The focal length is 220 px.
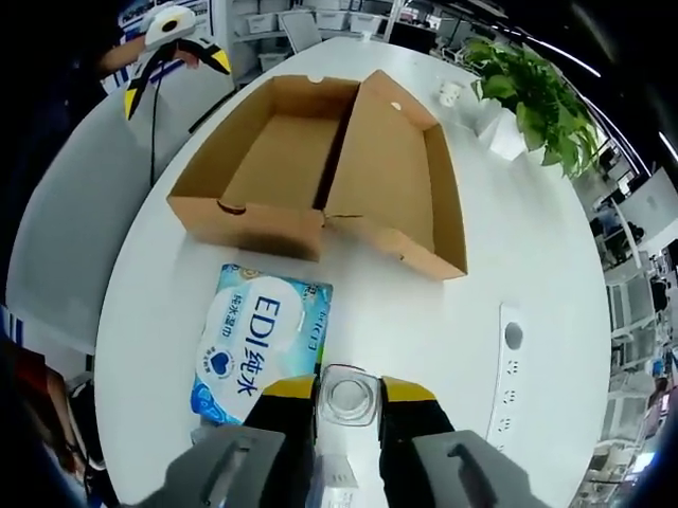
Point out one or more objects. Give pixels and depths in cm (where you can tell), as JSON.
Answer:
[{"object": "small clear bottle", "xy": [350, 392]}, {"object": "socket strip", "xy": [509, 355], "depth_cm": 23.5}]

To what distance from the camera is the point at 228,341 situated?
0.453 ft

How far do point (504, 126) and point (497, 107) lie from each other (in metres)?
0.047

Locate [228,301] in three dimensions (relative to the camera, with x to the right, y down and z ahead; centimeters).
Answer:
(-9.1, 2.2, 15.0)

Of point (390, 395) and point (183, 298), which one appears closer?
point (390, 395)

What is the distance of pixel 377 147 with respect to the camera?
0.229 meters

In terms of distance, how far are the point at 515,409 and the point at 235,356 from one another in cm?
35.3

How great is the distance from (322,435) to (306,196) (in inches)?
10.80

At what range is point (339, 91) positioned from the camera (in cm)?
28.0

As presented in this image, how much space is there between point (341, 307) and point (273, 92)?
37.2cm

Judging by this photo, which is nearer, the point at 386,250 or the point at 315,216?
the point at 315,216

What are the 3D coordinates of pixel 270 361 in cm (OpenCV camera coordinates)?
(-5.5, 6.2, 14.0)

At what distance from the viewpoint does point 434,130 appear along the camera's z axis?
0.319m

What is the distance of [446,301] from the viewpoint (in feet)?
0.816

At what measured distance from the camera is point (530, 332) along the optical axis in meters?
0.252

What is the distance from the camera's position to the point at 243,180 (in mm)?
263

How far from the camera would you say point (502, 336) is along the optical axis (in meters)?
0.243

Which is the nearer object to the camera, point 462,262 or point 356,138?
point 356,138
